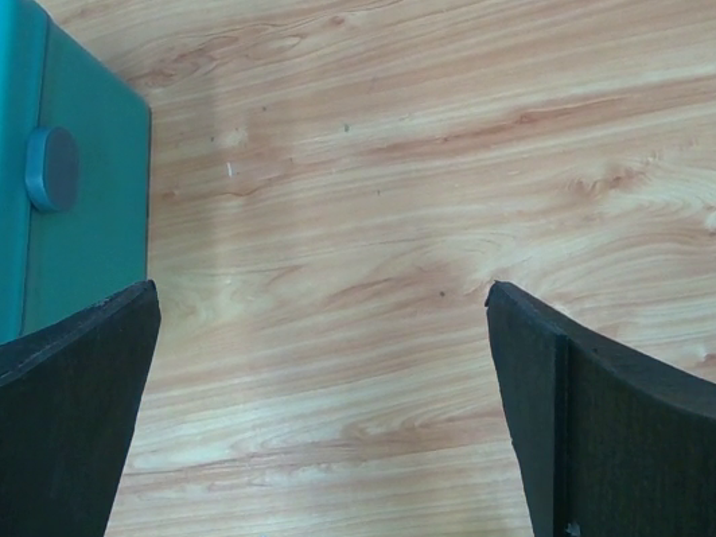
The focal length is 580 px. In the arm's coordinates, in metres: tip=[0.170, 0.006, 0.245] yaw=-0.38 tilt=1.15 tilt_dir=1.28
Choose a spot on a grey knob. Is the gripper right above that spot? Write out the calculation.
Grey knob: pixel (54, 152)
Going straight down, the gripper lands at: (410, 348)
Error right in the image ≈ -0.176 m
Error up in the image ≈ 0.098 m
Image right, in the arm's axes = (cos(yaw), sin(yaw)) = (cos(-0.38), sin(-0.38)) = (0.929, -0.371)
Image up, in the arm's axes = (-sin(yaw), cos(yaw)) = (0.371, 0.929)
Move = error right * image right + error up * image up = -0.176 * (0.929, -0.371) + 0.098 * (0.371, 0.929) = (-0.127, 0.156) m
New position = tip + move = (0.170, 0.006) + (-0.127, 0.156) = (0.043, 0.162) m
Length of the move = sqrt((-0.127)^2 + 0.156^2) = 0.201 m
Lined up (within 0.02 m)? 0.201 >= 0.02, so no
